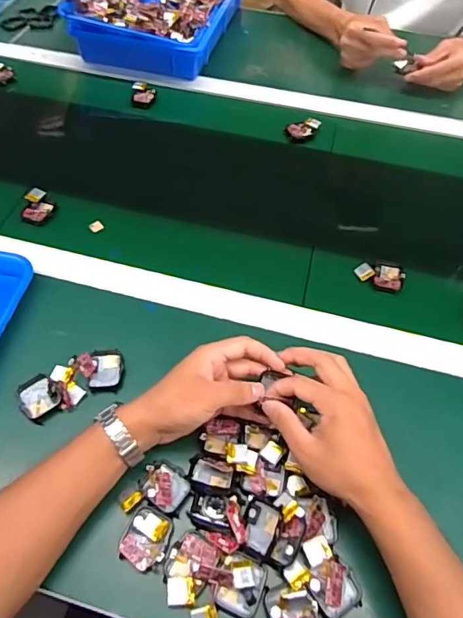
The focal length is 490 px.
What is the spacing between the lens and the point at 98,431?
423 millimetres

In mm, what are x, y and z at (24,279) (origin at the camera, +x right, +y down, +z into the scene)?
(-237, -35, 546)

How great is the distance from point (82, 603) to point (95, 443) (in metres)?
0.13

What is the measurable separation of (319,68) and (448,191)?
1.326 ft

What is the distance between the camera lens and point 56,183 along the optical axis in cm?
127.0

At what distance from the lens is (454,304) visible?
1.912 ft

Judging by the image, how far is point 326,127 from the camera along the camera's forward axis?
76.1 centimetres

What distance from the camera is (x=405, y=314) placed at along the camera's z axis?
1.922 feet

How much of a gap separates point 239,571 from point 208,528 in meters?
0.04

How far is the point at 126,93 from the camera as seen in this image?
78.1cm

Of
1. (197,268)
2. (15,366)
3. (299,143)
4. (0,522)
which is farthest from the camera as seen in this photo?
(299,143)

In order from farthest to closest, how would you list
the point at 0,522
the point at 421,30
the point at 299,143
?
the point at 421,30 > the point at 299,143 > the point at 0,522

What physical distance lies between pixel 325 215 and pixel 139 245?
64.4cm

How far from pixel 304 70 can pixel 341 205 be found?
0.36m

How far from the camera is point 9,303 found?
1.725ft

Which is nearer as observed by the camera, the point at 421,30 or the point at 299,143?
the point at 299,143

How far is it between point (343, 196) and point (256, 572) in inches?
34.92

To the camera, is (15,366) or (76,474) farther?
(15,366)

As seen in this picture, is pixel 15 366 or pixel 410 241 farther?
pixel 410 241

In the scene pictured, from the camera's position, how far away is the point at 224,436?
47.9 cm

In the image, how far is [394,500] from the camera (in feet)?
1.29

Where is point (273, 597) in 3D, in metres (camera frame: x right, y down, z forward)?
(0.034, 0.235, 0.415)

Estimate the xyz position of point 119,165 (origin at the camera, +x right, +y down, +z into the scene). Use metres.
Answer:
(-0.282, -0.363, 1.195)
